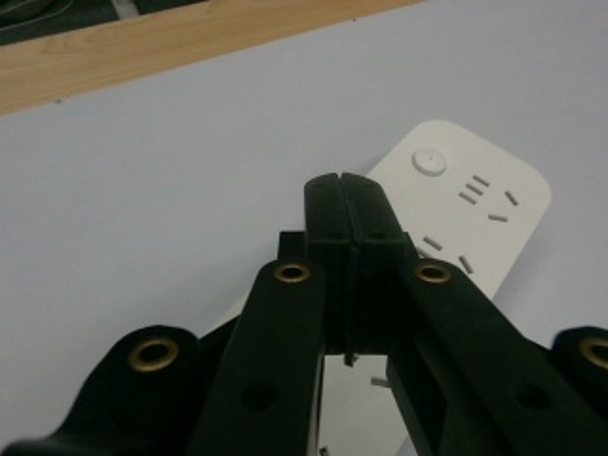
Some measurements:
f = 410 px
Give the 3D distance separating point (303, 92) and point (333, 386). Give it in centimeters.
18.0
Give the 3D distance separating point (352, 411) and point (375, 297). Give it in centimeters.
5.5
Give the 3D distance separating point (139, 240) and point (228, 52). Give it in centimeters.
16.9
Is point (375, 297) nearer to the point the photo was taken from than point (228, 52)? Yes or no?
Yes
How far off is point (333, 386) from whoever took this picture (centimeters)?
12.7
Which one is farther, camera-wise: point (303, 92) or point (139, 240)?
point (303, 92)
